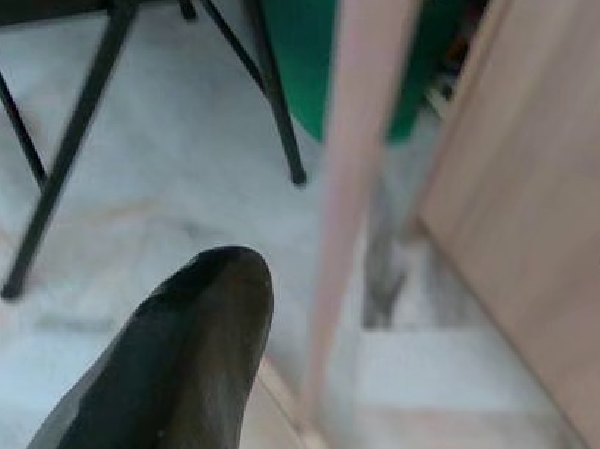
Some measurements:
Find the depth of the spot at x=562, y=76. I need it in metres. Number only.

0.525

Find the depth of the spot at x=50, y=315. I need it in metres. Number only.

0.808

Find the depth of the spot at x=436, y=281. I need it in metres. Number only.

0.892

Find the depth of the spot at x=249, y=186. I need it in metres. Number only.

0.940

Find the depth of the spot at x=501, y=416. I need it in metres. Number only.

0.790

Find the depth of the spot at x=163, y=233. I need it in metres. Number only.

0.883

